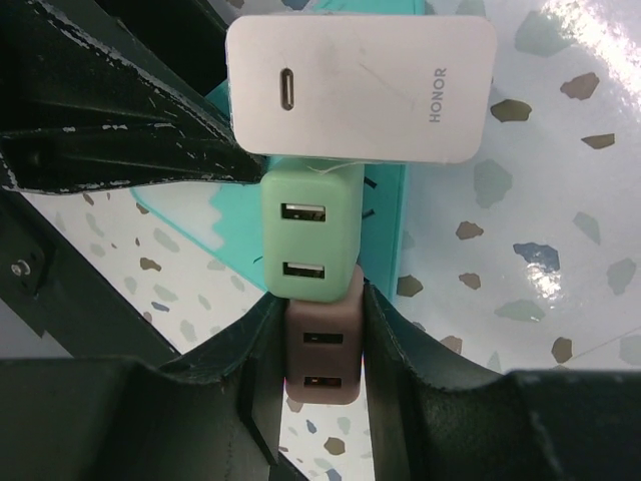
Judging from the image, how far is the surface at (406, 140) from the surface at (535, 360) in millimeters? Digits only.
148
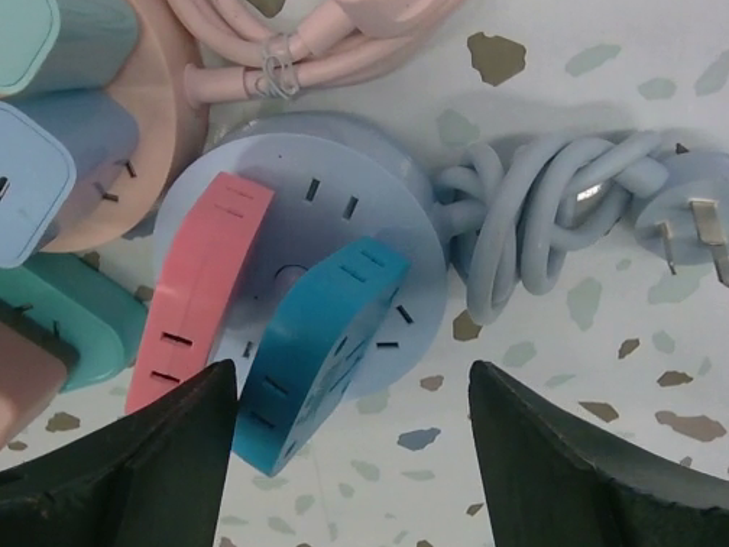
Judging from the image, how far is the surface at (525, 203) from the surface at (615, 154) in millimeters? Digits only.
29
